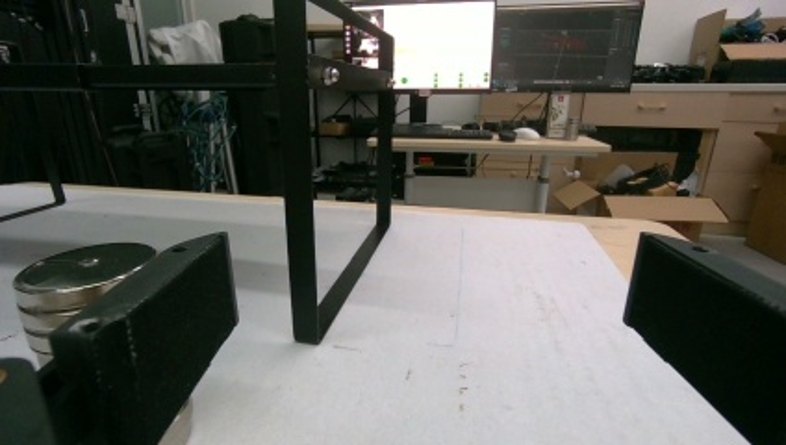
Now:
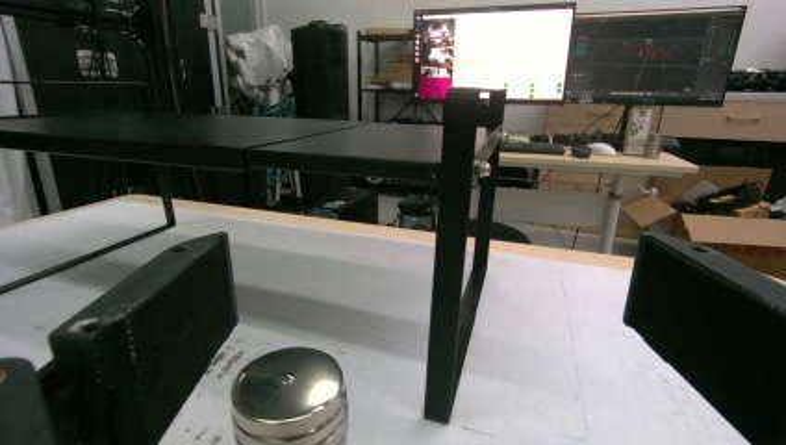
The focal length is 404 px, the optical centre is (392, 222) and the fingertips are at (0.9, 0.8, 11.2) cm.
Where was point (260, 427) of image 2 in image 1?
[38, 298]
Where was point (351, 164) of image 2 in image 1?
[198, 72]
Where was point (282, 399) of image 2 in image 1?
[74, 274]
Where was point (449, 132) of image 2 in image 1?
[279, 24]
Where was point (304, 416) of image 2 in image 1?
[102, 283]
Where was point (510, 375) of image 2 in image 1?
[393, 303]
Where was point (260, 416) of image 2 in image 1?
[40, 287]
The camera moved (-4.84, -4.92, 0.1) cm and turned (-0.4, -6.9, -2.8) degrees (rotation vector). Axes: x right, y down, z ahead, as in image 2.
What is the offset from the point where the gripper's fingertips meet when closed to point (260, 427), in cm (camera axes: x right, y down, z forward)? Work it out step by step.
Match in image 1: (38, 298)
Lens distortion: small
With the camera's turn undone = (38, 298) rotated by (0.4, 6.9, 2.8) degrees = (114, 274)
Disparity in y = 274 - 427 = -153 px
Pixels from centre = 274 - 222 = 52 px
Depth = (focal length × move down - pixels from centre × move ahead) / disparity = (404 × (-4.92) - 52 × 0.1) / (-153) = (-1987.68 - 5.2) / (-153) = -1992.88 / (-153) = 13.0 cm
Right of the camera = (x - centre x) × depth / focal length = (260 - 392) × 13.0 / 404 = -4.2 cm
Down from the camera = (y - centre y) × depth / focal length = (427 - 222) × 13.0 / 404 = 6.6 cm
From the fingertips = (right, down, depth) - fingertips = (-4.2, 6.6, 13.0) - (0.9, 0.8, 11.2) = (-5.1, 5.8, 1.8) cm
Would the fingertips close on that exact spot? no
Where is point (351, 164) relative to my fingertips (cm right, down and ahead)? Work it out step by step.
Match in image 1: (198, 72)
Lens distortion: small
With the camera's turn undone = (198, 72) rotated by (0.4, 6.9, 2.8) degrees = (262, 68)
Disparity in y = 68 - 164 = -96 px
Pixels from centre = 68 - 222 = -154 px
Depth = (focal length × move down - pixels from centre × move ahead) / disparity = (404 × (-4.92) - (-154) × 0.1) / (-96) = (-1987.68 - (-15.4)) / (-96) = -1972.28 / (-96) = 20.5 cm
Right of the camera = (x - centre x) × depth / focal length = (351 - 392) × 20.5 / 404 = -2.1 cm
Down from the camera = (y - centre y) × depth / focal length = (164 - 222) × 20.5 / 404 = -2.9 cm
From the fingertips = (right, down, depth) - fingertips = (-2.1, -2.9, 20.5) - (0.9, 0.8, 11.2) = (-3.0, -3.7, 9.3) cm
Would the fingertips close on that exact spot? no
